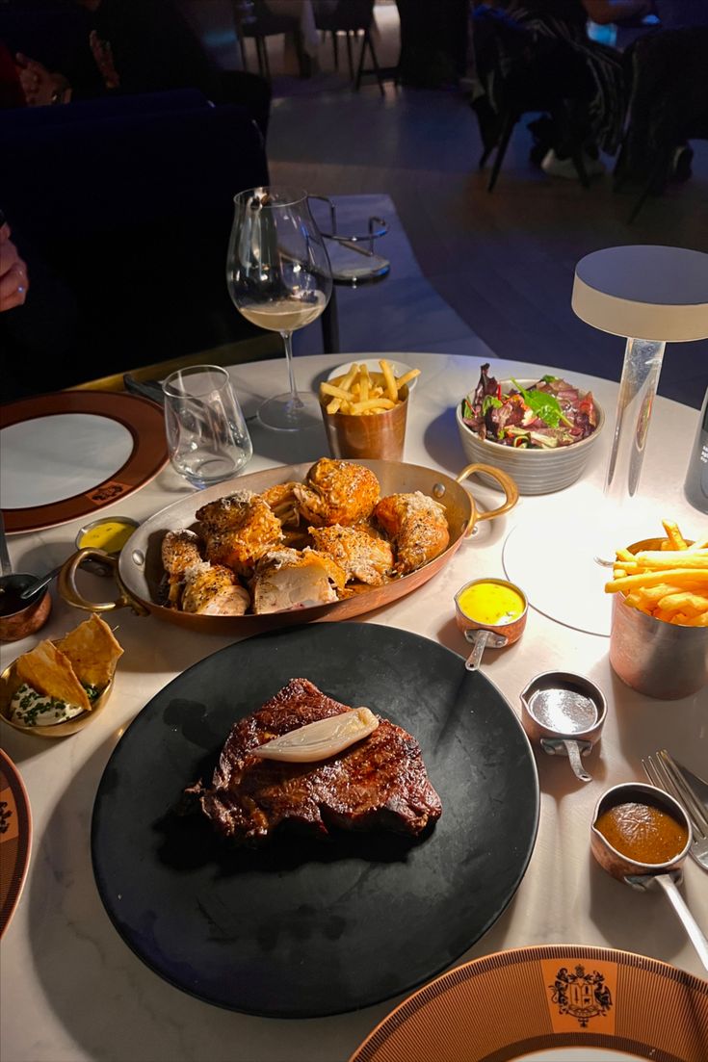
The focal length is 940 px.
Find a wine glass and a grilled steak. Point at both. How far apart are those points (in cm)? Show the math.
Wine glass: at (279, 281), depth ≈ 95.3 cm
Grilled steak: at (321, 785), depth ≈ 56.5 cm
Gap in the image plane ≈ 40.8 cm
Depth gap = 95.3 - 56.5 = 38.8 cm
Distance = √(gap in the image plane² + depth gap²) = √(40.8² + 38.8²) = 56.3 cm
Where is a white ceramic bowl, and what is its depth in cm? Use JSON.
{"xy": [530, 460], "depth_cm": 82.0}
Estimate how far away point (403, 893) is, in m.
0.532
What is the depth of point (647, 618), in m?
0.605
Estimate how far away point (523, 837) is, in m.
0.542
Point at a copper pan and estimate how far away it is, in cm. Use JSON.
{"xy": [183, 512], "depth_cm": 79.5}
